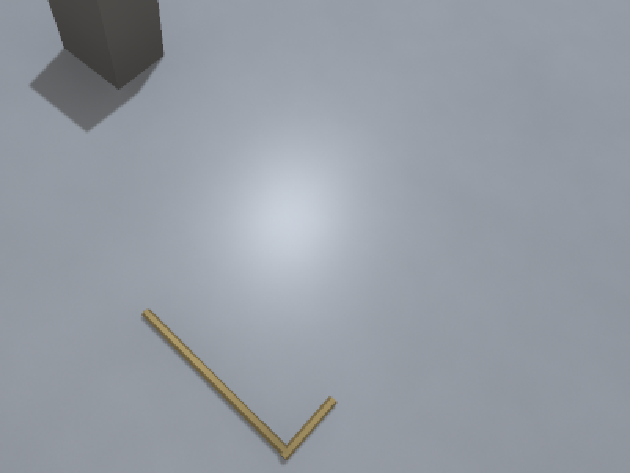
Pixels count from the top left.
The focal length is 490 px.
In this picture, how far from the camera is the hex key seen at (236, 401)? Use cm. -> 17.2
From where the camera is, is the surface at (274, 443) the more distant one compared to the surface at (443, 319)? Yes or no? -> No
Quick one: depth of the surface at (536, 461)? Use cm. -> 18.8
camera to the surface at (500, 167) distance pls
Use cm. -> 25.1
